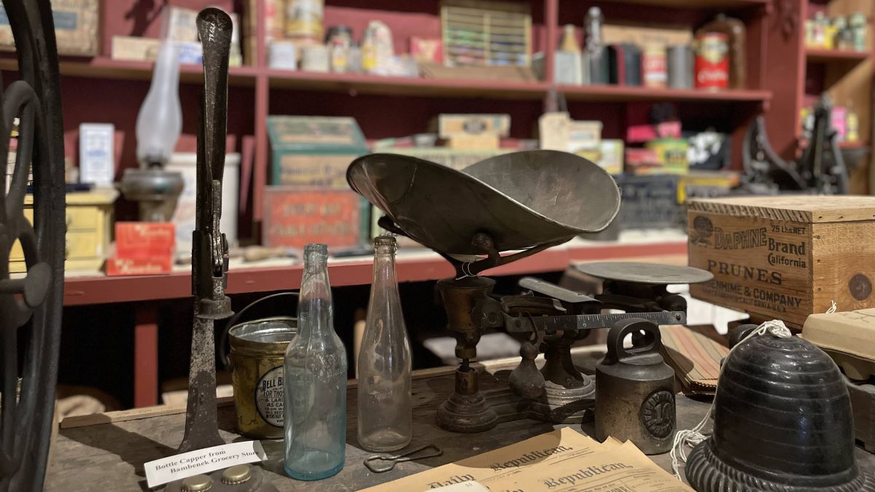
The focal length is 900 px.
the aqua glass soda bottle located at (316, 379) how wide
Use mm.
63
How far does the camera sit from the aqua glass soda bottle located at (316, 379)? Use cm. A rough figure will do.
92
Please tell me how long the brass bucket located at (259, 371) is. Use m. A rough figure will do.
0.15
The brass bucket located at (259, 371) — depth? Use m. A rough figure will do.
0.98
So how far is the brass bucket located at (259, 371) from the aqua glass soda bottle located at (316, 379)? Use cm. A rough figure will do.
9
